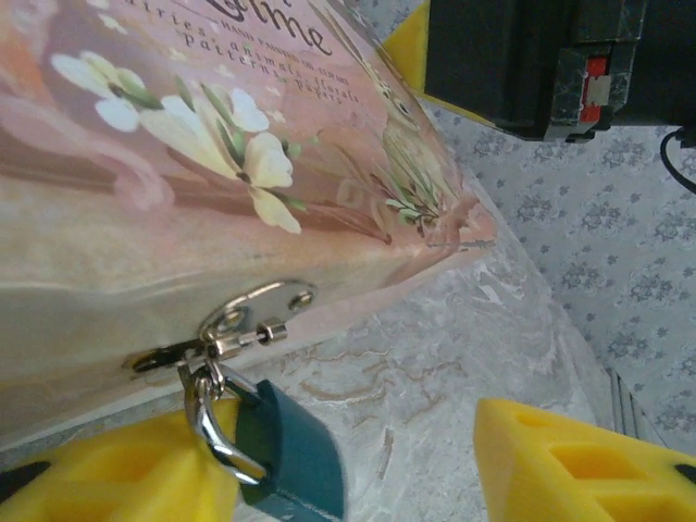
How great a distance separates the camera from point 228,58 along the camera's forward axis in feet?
0.26

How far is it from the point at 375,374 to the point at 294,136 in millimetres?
145

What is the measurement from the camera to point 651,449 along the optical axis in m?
0.07

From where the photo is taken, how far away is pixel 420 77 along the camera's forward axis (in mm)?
177

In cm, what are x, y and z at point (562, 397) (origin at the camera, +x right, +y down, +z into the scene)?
(18.9, 12.2, 38.2)

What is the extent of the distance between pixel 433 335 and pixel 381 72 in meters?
0.16

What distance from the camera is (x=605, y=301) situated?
0.60 meters

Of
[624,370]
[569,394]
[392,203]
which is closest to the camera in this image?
[392,203]

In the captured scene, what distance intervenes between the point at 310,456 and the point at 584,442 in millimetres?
47

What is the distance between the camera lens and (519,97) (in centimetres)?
16.5

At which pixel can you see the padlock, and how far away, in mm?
(291, 457), 75 mm

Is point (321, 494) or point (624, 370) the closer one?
point (321, 494)

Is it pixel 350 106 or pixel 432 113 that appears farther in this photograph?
pixel 432 113

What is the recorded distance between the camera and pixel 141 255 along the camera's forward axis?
0.05 m

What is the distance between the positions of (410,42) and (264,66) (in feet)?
0.36

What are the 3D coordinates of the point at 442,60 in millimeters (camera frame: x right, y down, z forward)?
(36, -81, 172)

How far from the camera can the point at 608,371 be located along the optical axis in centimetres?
57.8

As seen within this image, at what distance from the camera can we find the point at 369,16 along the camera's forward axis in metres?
0.68
